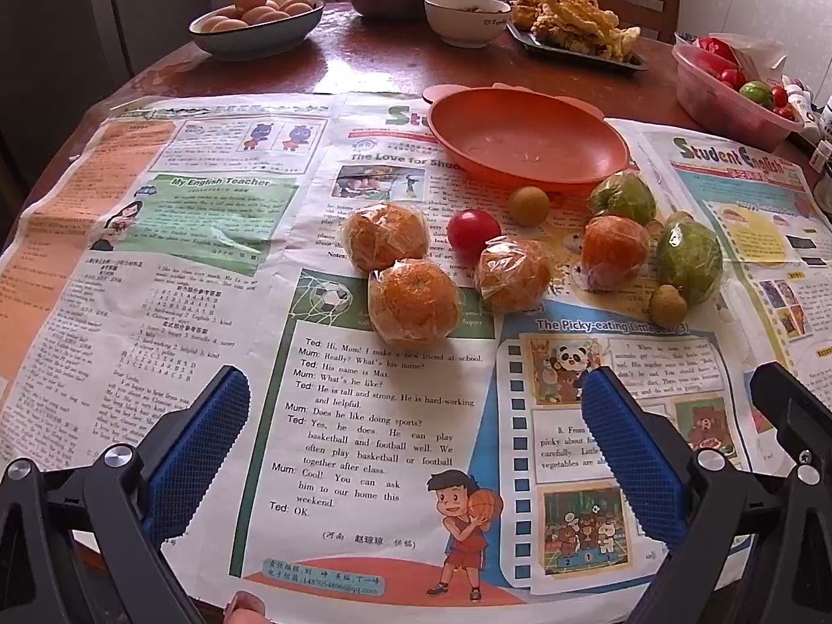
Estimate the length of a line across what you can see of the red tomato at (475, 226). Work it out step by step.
Physical size: about 2.7 cm
Edges: (454, 249), (488, 214)
Apparent size = sqrt((488 - 454)^2 + (249 - 214)^2) = 49 px
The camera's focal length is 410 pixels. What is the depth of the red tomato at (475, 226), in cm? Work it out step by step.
Distance = focal length * physical size / apparent size = 410 * 2.7 / 49 = 22.6 cm
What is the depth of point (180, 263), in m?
0.217
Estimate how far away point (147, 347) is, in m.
0.181
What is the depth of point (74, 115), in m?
0.645
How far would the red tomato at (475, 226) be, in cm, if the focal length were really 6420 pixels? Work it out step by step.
Distance = focal length * physical size / apparent size = 6420 * 2.7 / 49 = 353.8 cm
